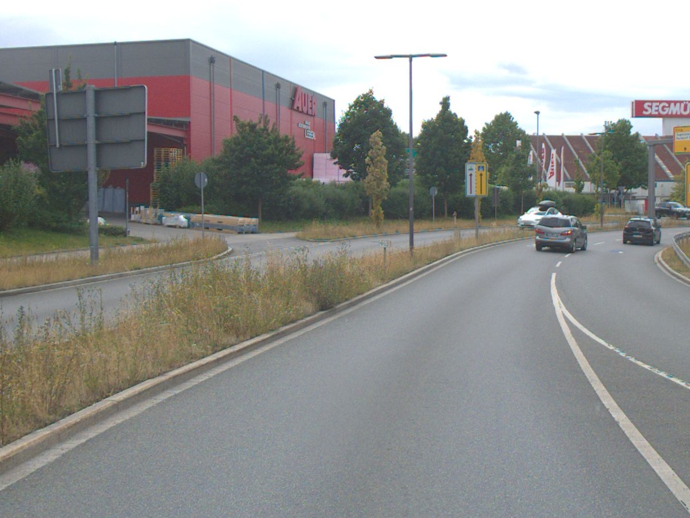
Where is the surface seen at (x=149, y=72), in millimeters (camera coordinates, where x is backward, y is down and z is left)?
(-62350, -12031, 13264)

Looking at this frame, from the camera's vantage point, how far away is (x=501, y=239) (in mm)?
47908

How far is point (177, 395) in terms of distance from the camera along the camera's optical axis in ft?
28.7

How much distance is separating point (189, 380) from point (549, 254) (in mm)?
31627

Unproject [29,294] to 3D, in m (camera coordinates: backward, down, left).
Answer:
(-19.37, 0.70, 6.59)

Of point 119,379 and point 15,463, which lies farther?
point 119,379

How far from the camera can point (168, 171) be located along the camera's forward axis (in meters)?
59.3

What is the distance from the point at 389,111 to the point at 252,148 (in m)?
16.5

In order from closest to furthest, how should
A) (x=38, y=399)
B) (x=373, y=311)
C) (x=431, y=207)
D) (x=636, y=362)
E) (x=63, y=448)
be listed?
(x=63, y=448) → (x=38, y=399) → (x=636, y=362) → (x=373, y=311) → (x=431, y=207)

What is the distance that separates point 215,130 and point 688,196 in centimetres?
3507

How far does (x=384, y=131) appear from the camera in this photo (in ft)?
219

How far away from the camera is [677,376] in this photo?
1053 centimetres

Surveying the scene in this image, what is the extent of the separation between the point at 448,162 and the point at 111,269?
53.3 m

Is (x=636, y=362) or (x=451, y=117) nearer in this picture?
(x=636, y=362)

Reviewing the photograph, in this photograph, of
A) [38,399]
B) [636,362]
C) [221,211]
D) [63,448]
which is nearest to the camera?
[63,448]

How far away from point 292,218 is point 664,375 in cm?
5141

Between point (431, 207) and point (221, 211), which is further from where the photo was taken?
point (431, 207)

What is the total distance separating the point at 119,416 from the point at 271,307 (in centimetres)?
649

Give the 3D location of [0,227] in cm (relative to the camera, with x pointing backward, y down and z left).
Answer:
(-3421, -111, 1267)

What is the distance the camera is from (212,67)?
64892 mm

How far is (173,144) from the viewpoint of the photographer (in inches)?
2448

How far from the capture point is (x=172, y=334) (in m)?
11.4

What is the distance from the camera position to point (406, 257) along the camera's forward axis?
32.0 metres
